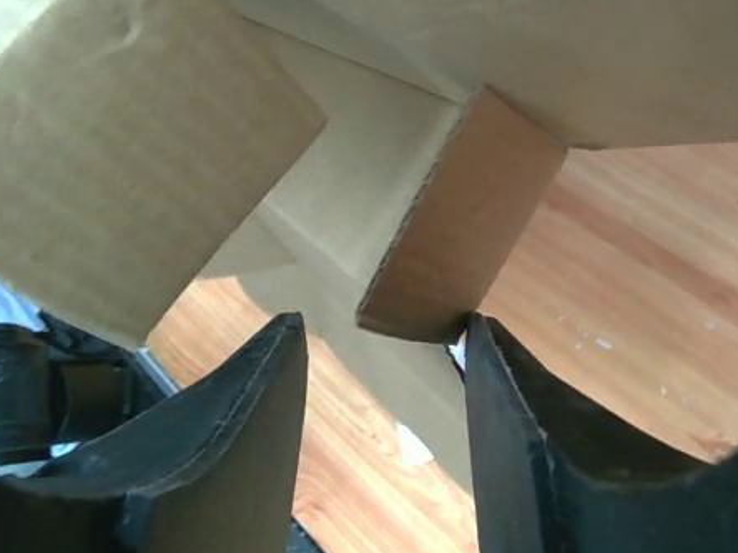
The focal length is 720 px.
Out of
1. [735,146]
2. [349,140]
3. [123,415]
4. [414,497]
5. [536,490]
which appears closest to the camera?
[536,490]

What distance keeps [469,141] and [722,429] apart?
287mm

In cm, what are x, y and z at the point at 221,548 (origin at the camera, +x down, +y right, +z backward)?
(2.9, -1.6, -7.9)

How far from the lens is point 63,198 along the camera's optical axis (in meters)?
0.089

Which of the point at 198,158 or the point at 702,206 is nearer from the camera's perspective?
the point at 198,158

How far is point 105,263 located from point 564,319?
13.15 inches

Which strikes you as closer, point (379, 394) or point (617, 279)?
point (617, 279)

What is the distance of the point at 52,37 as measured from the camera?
0.083 m

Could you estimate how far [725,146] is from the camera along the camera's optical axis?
362mm

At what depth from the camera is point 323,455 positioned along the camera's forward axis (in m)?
0.466

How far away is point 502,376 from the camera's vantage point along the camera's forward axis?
10.7 cm

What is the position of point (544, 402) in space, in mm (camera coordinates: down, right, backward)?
(17, 23, -95)

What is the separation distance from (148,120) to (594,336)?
1.106 feet

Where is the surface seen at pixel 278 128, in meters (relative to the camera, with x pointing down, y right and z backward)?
(-0.021, -0.013, -0.099)

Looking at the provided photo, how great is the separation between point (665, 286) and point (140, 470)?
34.7cm

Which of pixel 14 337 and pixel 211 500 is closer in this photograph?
pixel 211 500

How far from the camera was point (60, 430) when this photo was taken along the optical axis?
19.15 inches

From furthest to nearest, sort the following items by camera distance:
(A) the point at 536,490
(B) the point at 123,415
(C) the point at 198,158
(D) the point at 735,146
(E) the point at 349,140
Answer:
(B) the point at 123,415
(D) the point at 735,146
(E) the point at 349,140
(C) the point at 198,158
(A) the point at 536,490

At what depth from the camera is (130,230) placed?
9.4cm

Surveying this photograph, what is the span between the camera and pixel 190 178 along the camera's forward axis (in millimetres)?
95

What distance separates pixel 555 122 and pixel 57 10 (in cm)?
8.8

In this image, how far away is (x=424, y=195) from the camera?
0.440 ft

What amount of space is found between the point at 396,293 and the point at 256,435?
53 mm
